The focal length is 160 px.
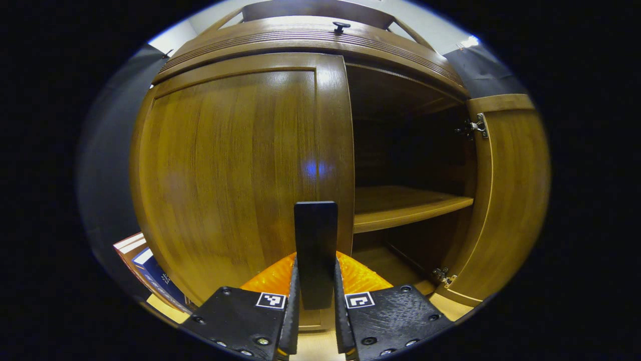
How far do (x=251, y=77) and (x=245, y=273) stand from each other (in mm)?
233

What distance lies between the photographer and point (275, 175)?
0.132 meters

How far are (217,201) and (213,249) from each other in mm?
65

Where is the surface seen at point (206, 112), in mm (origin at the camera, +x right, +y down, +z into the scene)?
(-109, -79, 114)

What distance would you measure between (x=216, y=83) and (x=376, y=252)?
635mm

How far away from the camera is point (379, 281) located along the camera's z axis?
0.261ft

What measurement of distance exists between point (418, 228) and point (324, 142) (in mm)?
396

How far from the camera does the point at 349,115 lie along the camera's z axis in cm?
13.2

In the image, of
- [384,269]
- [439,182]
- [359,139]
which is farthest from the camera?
[359,139]

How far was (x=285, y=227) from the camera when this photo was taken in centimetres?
13.9

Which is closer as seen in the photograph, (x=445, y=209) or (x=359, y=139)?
(x=445, y=209)

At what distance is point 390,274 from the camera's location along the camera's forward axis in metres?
0.361

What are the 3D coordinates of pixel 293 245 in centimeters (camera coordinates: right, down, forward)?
(-2.3, 6.7, 14.2)

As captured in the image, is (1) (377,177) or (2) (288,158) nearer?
(2) (288,158)

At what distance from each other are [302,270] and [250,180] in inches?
3.80

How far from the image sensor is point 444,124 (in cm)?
24.1

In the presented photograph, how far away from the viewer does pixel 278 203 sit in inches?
5.33

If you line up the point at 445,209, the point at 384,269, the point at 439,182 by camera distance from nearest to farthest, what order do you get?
the point at 445,209 < the point at 439,182 < the point at 384,269

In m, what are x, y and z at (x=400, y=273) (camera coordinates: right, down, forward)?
(0.241, 0.295, 0.352)

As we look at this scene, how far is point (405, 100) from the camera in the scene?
0.750 ft

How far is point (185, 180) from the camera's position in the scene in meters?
0.119

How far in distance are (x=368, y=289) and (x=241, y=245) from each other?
0.403 ft

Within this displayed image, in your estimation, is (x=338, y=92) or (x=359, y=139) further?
(x=359, y=139)
